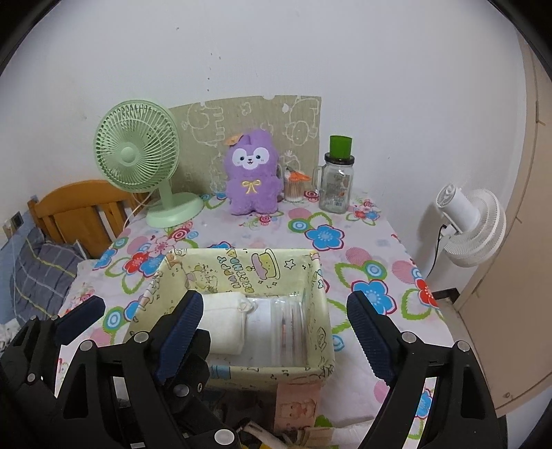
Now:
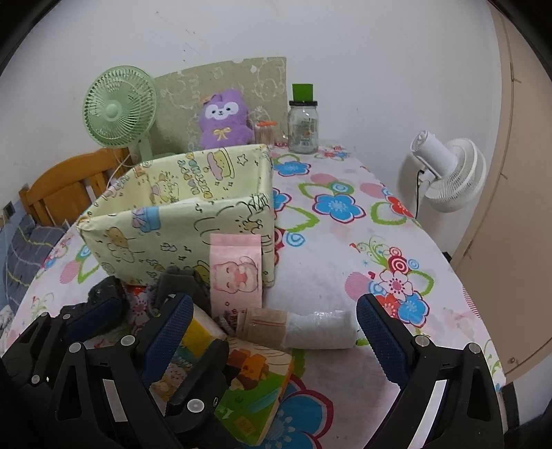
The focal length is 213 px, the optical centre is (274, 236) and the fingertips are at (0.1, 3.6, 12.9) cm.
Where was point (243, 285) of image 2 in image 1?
[303, 414]
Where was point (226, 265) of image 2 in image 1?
[291, 404]
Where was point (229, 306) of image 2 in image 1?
[289, 425]
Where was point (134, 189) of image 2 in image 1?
[169, 282]
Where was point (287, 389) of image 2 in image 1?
out of view
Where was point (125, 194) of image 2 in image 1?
[161, 294]
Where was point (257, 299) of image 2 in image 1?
[313, 421]
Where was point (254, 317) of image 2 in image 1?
[311, 436]
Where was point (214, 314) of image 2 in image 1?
[278, 433]
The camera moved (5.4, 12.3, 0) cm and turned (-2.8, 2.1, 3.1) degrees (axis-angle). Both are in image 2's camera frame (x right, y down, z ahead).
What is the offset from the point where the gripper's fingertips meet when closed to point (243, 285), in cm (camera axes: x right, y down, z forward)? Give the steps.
In image 1: (303, 414)
Lens distortion: too large to triangulate
Depth: about 15.7 cm
Right of the camera = (x - centre x) * depth / focal length = (243 - 274) * 15.7 / 213 = -2.3 cm
Down from the camera = (y - centre y) * depth / focal length = (285 - 236) * 15.7 / 213 = 3.6 cm
Offset = (right, down, depth) - fingertips = (-2.3, 3.6, 15.7) - (0.1, 3.6, 12.9) = (-2.4, 0.0, 2.8) cm
Between the fingers? no
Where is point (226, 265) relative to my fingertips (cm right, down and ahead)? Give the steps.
In image 1: (291, 404)
Lens distortion: too large to triangulate
Depth: about 15.8 cm
Right of the camera = (x - centre x) * depth / focal length = (226 - 274) * 15.8 / 213 = -3.6 cm
Down from the camera = (y - centre y) * depth / focal length = (265 - 236) * 15.8 / 213 = 2.2 cm
Offset = (right, down, depth) - fingertips = (-3.6, 2.2, 15.8) - (0.1, 3.6, 12.9) = (-3.7, -1.4, 2.9) cm
Between the fingers? no
